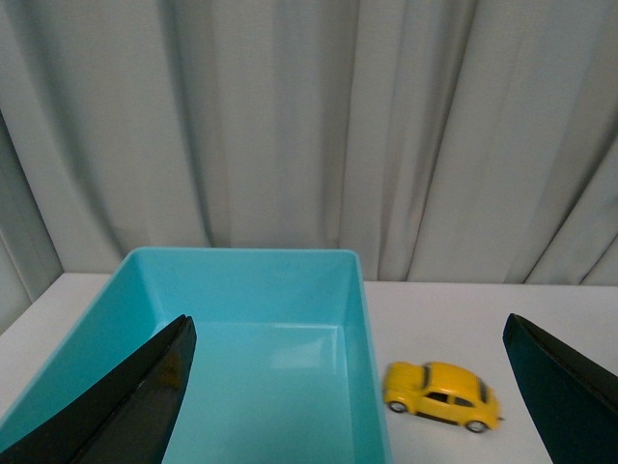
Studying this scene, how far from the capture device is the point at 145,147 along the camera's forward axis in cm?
41.3

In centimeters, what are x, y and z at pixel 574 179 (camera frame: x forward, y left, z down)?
(44.3, -30.8, -6.7)

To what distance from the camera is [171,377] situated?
3.37 inches

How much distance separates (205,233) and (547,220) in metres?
0.425

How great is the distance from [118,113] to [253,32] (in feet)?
0.569

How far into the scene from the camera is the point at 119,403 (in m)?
0.068

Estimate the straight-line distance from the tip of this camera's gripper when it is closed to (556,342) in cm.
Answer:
4.9

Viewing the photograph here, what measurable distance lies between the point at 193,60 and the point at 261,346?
31.0 cm

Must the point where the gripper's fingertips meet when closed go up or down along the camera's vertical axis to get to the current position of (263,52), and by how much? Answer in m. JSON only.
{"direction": "up", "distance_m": 0.197}

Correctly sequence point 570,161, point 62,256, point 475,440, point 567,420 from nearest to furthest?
point 567,420 → point 475,440 → point 570,161 → point 62,256

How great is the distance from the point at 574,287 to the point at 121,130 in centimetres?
60.6

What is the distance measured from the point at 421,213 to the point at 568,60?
207 millimetres

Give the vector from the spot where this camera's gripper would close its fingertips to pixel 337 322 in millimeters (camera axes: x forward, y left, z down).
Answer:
(349, -25, 78)

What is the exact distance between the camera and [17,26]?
34.7 centimetres

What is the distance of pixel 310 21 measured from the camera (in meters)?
0.360

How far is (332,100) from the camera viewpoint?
405mm

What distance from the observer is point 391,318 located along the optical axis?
0.469m

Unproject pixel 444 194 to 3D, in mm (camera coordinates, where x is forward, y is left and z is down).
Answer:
(443, -157, -49)

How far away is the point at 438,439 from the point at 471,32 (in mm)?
369

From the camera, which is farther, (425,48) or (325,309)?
(325,309)

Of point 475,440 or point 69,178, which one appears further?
point 69,178

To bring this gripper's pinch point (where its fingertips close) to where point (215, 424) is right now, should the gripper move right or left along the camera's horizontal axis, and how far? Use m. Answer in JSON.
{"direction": "left", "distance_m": 0.093}

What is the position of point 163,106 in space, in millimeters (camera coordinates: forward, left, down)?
(388, 147, -132)

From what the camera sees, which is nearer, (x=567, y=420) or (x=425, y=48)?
(x=567, y=420)

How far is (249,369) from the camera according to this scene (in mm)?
401

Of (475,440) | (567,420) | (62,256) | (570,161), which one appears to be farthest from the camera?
(62,256)

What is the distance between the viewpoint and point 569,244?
478 millimetres
